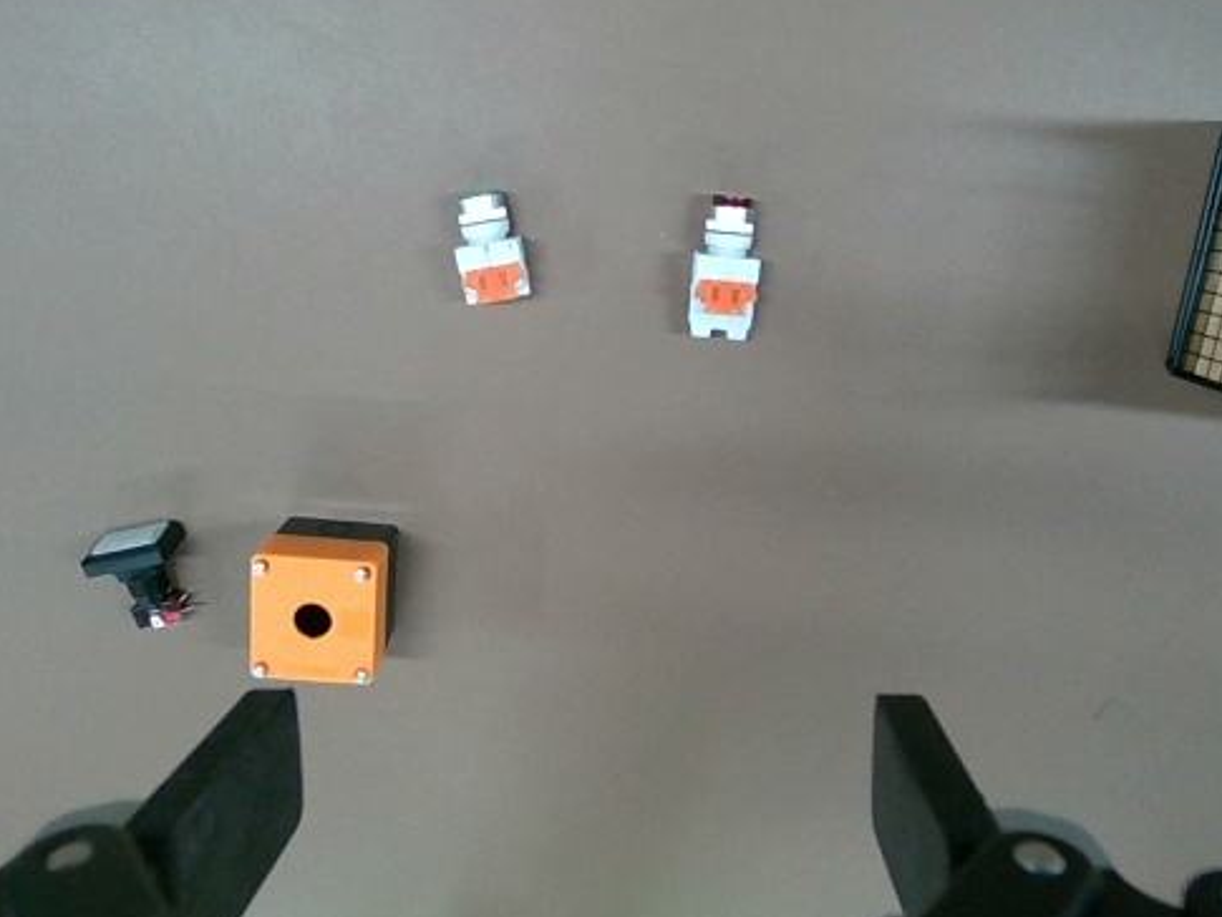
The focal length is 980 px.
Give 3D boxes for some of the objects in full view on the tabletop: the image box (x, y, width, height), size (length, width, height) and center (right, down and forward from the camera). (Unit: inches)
1. white and orange connector: [456, 191, 76, 114], [2.4, 1.5, 1.1], [-2.7, -4.8, 22.3] in
2. small black electronic part: [81, 519, 113, 111], [2.6, 2.0, 1.3], [-11.4, 2.9, 24.4] in

